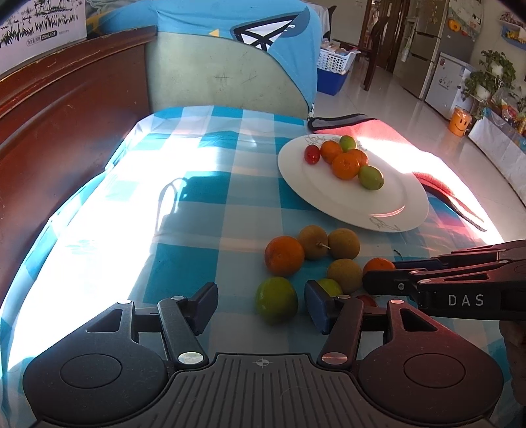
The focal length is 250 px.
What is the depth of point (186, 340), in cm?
6.9
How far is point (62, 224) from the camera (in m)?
0.20
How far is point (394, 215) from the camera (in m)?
0.25
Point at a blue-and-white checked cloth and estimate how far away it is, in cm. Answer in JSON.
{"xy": [189, 202], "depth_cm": 24.7}
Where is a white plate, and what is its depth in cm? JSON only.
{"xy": [398, 207], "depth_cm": 26.7}
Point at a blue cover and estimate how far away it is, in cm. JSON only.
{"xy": [285, 29], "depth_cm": 31.0}
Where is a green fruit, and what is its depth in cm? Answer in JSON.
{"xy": [276, 299], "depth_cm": 16.1}
